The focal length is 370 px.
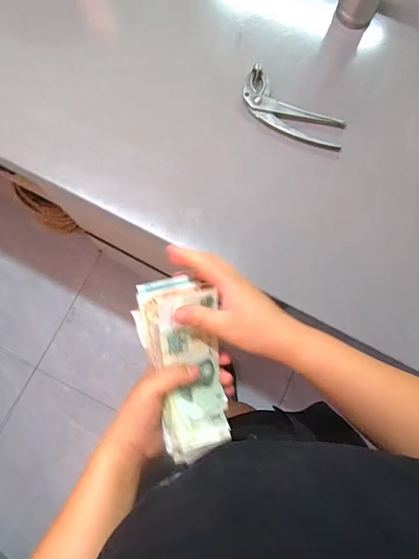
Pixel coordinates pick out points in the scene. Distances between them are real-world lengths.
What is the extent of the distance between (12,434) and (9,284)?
0.485 m

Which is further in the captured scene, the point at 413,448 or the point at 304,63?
the point at 304,63

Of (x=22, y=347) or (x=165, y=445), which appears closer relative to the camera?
(x=165, y=445)

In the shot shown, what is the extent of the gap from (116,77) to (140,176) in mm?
211

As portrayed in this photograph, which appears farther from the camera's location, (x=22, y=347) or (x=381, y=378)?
(x=22, y=347)

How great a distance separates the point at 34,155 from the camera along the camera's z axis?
52.0cm

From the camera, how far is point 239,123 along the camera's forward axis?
531mm

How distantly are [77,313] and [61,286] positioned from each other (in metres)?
0.106

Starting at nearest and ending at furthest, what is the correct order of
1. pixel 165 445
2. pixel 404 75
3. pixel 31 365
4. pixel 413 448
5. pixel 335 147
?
pixel 413 448, pixel 165 445, pixel 335 147, pixel 404 75, pixel 31 365

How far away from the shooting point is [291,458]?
0.285 metres

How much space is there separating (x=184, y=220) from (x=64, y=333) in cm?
85.8

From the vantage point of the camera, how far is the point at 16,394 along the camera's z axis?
1.186m

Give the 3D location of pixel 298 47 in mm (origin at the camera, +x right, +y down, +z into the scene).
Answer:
(151, -395, 618)

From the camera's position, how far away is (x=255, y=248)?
526 mm

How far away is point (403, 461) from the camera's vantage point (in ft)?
0.845

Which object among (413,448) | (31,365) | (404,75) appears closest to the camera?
(413,448)

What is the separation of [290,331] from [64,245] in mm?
1074

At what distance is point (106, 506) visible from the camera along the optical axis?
32.4cm

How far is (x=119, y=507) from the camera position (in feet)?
1.080

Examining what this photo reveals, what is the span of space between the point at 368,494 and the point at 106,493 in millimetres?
215

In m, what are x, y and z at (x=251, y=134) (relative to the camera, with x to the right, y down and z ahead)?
(0.060, -0.209, 0.525)

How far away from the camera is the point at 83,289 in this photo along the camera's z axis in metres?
1.209

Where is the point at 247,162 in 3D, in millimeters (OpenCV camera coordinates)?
(54, -168, 524)
